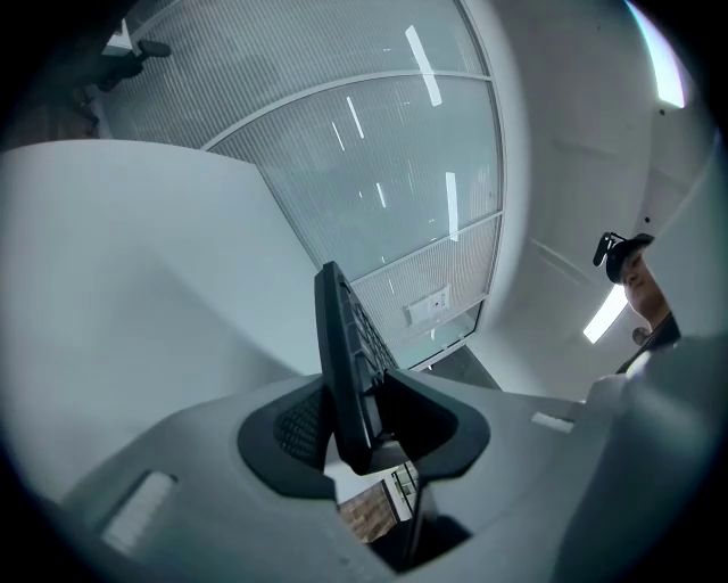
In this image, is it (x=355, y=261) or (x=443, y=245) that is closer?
(x=355, y=261)

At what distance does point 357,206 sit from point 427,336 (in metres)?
1.743

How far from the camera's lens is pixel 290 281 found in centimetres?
48.9

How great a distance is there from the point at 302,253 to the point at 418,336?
1.616 m

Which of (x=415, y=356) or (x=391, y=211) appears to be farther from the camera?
(x=415, y=356)

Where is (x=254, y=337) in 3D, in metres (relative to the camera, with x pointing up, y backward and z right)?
(-0.071, -0.224, -0.164)

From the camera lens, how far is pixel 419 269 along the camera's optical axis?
131.7 cm

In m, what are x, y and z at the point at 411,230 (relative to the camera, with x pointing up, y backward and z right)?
(0.398, -1.093, 0.314)

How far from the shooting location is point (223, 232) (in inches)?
9.77

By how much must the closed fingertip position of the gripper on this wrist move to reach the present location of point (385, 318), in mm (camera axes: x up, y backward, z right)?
(-205, -1422, 179)

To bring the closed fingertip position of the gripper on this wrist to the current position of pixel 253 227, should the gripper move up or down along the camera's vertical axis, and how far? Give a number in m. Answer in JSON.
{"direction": "up", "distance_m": 0.216}

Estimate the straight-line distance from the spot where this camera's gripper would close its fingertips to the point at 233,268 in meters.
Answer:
0.279

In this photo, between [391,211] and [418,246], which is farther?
[418,246]

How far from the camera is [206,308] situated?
0.159 metres

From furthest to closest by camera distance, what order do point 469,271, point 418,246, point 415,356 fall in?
1. point 415,356
2. point 469,271
3. point 418,246

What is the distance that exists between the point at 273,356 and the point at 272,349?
1.6cm

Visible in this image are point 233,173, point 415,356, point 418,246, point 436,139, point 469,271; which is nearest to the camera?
point 233,173

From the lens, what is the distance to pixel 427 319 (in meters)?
1.765

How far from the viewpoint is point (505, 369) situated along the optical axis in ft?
7.023

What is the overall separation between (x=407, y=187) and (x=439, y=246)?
1.777 ft

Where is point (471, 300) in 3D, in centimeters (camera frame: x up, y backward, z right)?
(-12.3, -185.9, 128.4)

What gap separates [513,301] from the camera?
2237mm

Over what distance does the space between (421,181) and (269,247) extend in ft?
3.092

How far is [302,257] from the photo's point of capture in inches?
30.34

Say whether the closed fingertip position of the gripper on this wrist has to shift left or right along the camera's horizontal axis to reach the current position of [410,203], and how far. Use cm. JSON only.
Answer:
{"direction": "right", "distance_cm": 27.4}

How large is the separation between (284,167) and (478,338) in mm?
3278

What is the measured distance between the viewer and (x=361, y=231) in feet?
3.264
